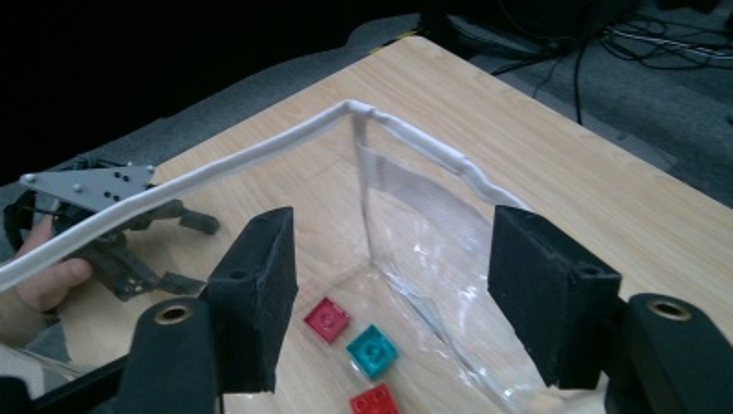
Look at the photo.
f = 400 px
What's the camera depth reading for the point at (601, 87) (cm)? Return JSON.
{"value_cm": 151.7}

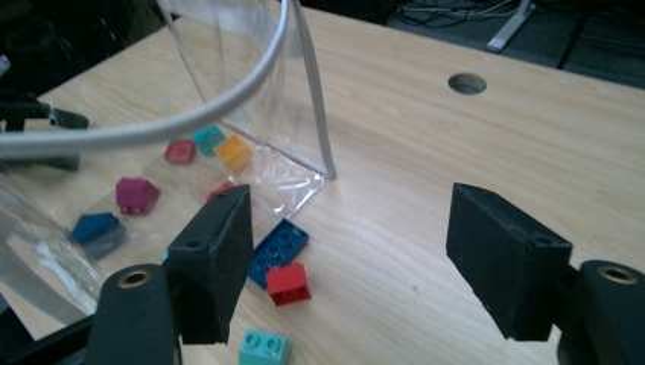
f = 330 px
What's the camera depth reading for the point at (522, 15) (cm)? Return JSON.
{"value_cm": 168.7}

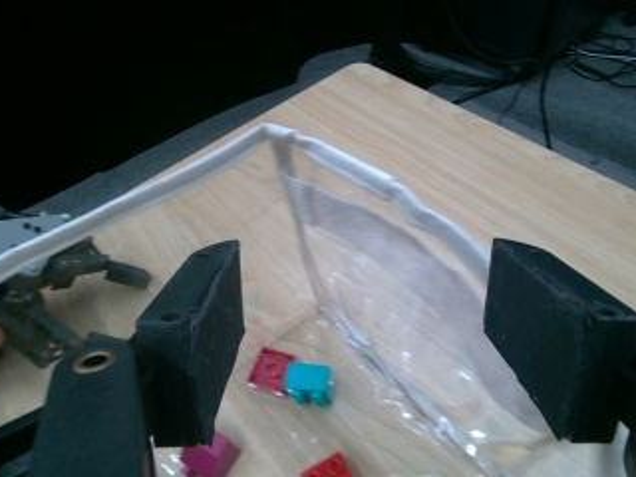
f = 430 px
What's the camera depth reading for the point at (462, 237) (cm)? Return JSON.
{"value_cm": 16.9}

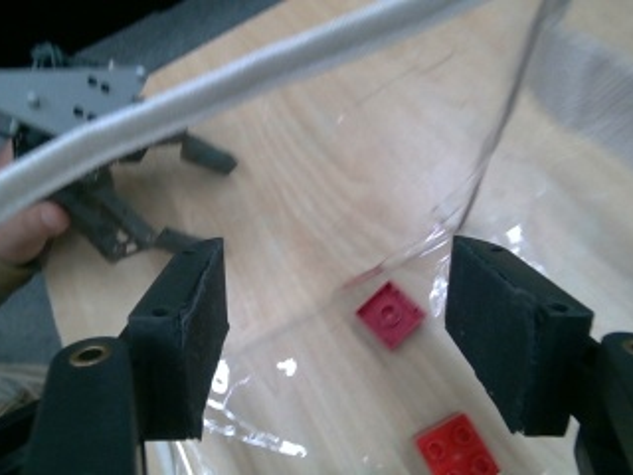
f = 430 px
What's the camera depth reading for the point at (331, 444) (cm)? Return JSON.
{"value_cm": 25.2}

